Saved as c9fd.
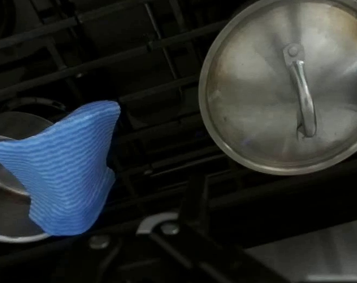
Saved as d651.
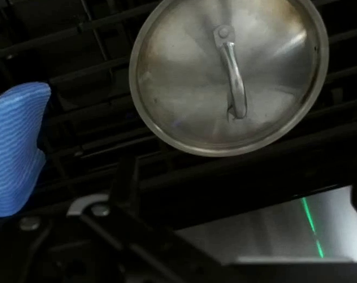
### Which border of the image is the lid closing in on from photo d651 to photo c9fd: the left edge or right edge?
right edge

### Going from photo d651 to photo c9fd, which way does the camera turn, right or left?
left

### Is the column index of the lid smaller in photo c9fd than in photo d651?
no

